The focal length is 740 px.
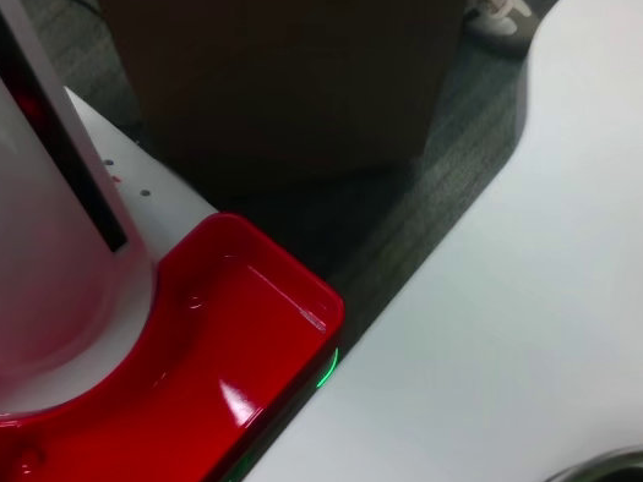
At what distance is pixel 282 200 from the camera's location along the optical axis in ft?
3.441

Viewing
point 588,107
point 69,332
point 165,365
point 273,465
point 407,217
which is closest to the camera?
point 273,465

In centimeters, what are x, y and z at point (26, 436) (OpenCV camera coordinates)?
(-26.1, 17.3, 66.2)

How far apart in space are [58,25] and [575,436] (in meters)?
1.141

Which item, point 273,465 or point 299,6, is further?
point 299,6

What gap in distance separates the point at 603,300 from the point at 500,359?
3.8cm

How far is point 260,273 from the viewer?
81.3 cm

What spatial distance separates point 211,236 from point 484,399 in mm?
592

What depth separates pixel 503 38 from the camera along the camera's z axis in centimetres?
112.9

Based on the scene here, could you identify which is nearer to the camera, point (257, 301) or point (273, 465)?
point (273, 465)

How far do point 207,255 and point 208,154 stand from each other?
156 mm

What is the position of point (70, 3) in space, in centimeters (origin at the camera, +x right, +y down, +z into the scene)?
(-39.3, -37.3, 119.0)

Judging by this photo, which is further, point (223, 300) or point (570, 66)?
point (223, 300)

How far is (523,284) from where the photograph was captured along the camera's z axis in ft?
0.757

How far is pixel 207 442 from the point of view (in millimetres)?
717

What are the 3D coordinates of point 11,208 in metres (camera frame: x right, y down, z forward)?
(-0.196, -0.020, 0.477)

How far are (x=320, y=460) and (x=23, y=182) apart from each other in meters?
0.342

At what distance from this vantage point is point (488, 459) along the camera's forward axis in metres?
0.209

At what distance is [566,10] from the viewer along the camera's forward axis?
27.4 cm

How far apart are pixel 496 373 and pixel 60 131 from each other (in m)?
0.366

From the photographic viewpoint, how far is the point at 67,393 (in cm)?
62.6

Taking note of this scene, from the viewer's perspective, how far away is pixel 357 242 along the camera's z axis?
1.023 meters

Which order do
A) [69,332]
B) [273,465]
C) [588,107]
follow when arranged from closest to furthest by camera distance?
[273,465]
[588,107]
[69,332]
